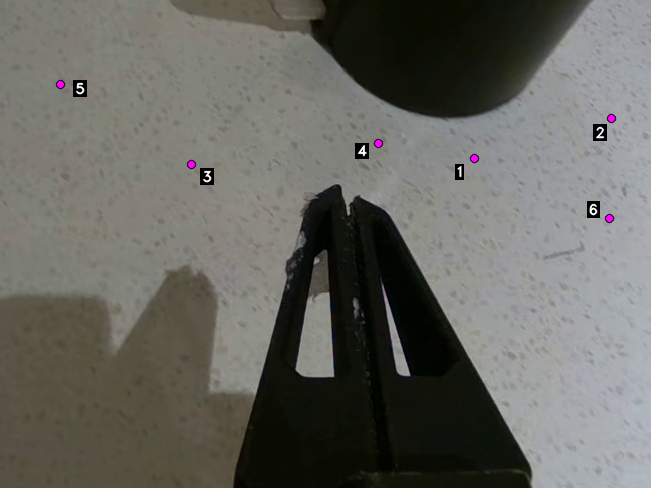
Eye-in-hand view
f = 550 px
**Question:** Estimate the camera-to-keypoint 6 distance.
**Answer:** 307 mm.

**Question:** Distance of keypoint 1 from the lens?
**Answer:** 304 mm.

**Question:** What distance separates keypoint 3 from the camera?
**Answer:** 271 mm.

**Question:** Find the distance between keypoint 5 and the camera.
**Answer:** 271 mm.

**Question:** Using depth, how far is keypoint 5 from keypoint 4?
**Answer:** 166 mm.

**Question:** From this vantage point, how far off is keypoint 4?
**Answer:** 295 mm.

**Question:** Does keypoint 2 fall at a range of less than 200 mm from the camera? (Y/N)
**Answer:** N.

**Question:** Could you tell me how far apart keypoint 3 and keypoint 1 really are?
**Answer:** 151 mm.

